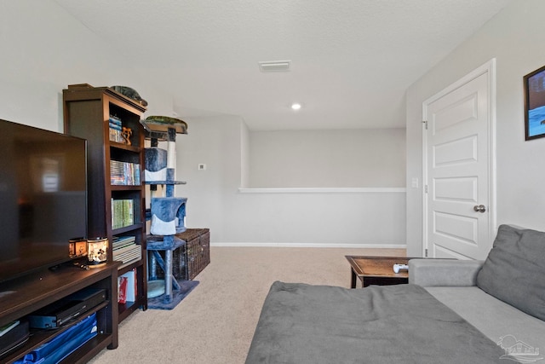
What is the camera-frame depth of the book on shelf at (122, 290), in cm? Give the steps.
Edges: (123, 276), (121, 304)
Actual size across the line of sight ≈ 22.8 cm
Apparent size = √((123 - 121)² + (304 - 276)²) = 28 px
Focal length ≈ 240 px
Distance from the camera = focal length × actual size / apparent size = 240 × 22.8 / 28 = 195.4 cm
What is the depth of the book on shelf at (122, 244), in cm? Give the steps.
Edges: (112, 244), (135, 242)
Actual size across the line of sight ≈ 18.6 cm
Apparent size = √((135 - 112)² + (244 - 242)²) = 23 px
Distance from the camera = focal length × actual size / apparent size = 240 × 18.6 / 23 = 194.1 cm
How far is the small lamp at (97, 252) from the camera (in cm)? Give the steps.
Edges: (97, 237), (97, 264)
Actual size across the line of sight ≈ 17.4 cm
Apparent size = 264 - 237 = 27 px
Distance from the camera = focal length × actual size / apparent size = 240 × 17.4 / 27 = 154.7 cm
